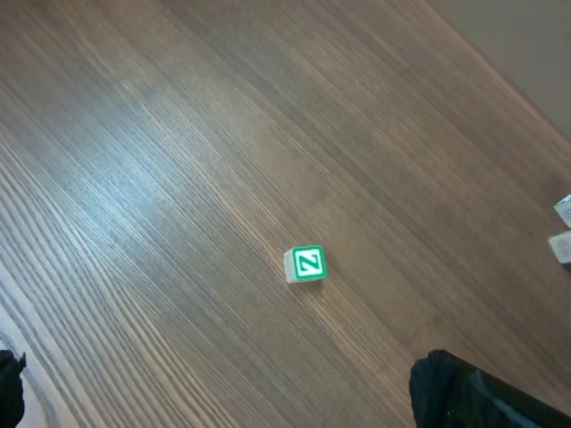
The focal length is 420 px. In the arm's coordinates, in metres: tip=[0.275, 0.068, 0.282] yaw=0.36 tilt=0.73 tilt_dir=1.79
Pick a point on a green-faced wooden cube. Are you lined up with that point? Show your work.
Green-faced wooden cube: pixel (305, 265)
Where the gripper would land if lowered straight down: (183, 348)
Error right in the image ≈ 0.108 m
Error up in the image ≈ 0.075 m
Image right, in the arm's axes = (cos(yaw), sin(yaw)) = (cos(0.36), sin(0.36)) = (0.936, 0.352)
Image up, in the arm's axes = (-sin(yaw), cos(yaw)) = (-0.352, 0.936)
Move = error right * image right + error up * image up = 0.108 * (0.936, 0.352) + 0.075 * (-0.352, 0.936) = (0.075, 0.108) m
Target = tip + move = (0.275, 0.068) + (0.075, 0.108) = (0.350, 0.176) m
Length of the move = sqrt(0.075^2 + 0.108^2) = 0.131 m
Lined up (within 0.02 m)? 0.131 >= 0.02, so no
